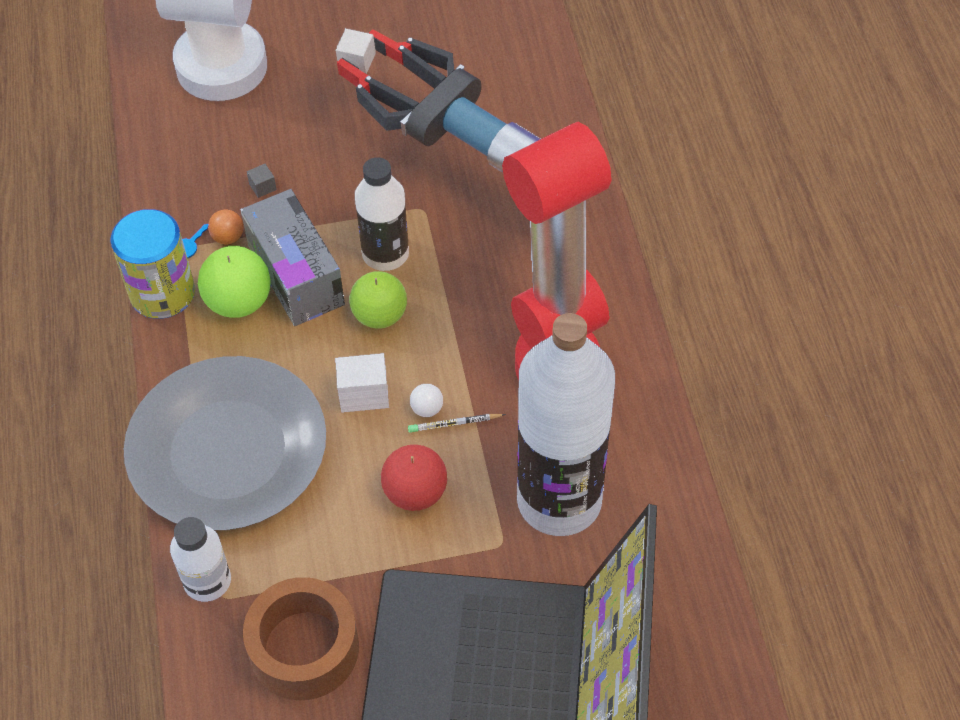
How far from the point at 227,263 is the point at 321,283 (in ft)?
0.342

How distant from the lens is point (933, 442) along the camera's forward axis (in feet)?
8.906

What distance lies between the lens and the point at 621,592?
1.435 meters

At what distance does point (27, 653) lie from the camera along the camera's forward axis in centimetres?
252.2

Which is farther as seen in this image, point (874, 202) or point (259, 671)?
point (874, 202)

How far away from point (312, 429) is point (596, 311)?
32.4 centimetres

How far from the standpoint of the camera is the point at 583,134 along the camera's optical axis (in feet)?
4.765

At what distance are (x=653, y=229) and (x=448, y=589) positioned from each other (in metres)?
1.531

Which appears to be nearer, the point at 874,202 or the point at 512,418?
the point at 512,418

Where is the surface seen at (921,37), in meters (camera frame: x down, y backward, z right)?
(-0.663, -3.245, 0.907)

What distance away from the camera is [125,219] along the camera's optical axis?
1.706m

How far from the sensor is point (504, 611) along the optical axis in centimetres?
155.2

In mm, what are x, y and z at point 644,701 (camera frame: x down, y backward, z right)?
(284, -1314, 137)

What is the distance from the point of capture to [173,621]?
1565 millimetres

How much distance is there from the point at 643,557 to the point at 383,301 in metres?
0.468

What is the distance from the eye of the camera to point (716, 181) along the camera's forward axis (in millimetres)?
3041

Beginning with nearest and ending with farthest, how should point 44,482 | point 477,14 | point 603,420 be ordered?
point 603,420, point 477,14, point 44,482

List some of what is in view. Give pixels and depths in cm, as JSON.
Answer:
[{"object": "cube", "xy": [357, 49], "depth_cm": 179.8}, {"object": "plate", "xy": [225, 442], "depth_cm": 167.3}]
